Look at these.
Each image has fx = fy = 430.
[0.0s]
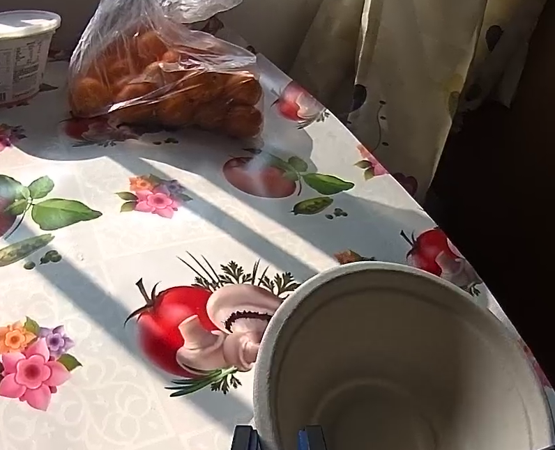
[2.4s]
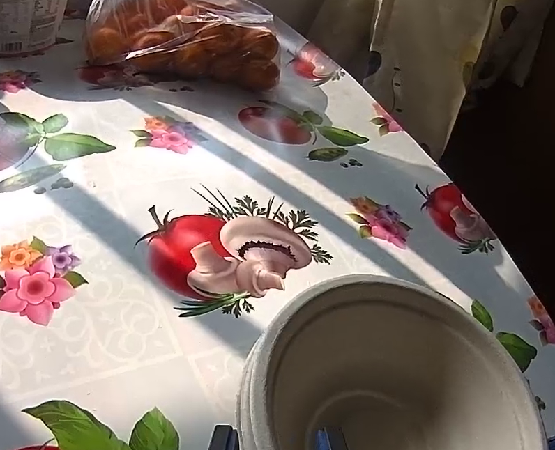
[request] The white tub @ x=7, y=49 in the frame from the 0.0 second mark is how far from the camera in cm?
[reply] The camera sees the white tub @ x=7, y=49 in the frame from the 0.0 second mark at a depth of 34.2 cm.
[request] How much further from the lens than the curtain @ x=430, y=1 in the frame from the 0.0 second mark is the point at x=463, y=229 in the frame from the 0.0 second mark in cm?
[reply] From the camera, the point at x=463, y=229 in the frame from the 0.0 second mark is more distant than the curtain @ x=430, y=1 in the frame from the 0.0 second mark by 49.9 cm.
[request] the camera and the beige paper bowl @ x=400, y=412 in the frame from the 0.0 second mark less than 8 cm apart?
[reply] no
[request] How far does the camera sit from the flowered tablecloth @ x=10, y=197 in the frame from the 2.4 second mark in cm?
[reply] The flowered tablecloth @ x=10, y=197 in the frame from the 2.4 second mark is at a depth of 22.8 cm.
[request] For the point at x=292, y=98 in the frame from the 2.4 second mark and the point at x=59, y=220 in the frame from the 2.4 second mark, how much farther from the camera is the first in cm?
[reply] Measured from the camera, the point at x=292, y=98 in the frame from the 2.4 second mark sits behind the point at x=59, y=220 in the frame from the 2.4 second mark by 22.6 cm.
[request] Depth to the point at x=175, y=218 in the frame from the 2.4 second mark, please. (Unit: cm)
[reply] From where the picture was taken, the point at x=175, y=218 in the frame from the 2.4 second mark is about 25.7 cm away.
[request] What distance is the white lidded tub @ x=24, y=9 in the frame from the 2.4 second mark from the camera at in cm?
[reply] The camera sees the white lidded tub @ x=24, y=9 in the frame from the 2.4 second mark at a depth of 34.5 cm.
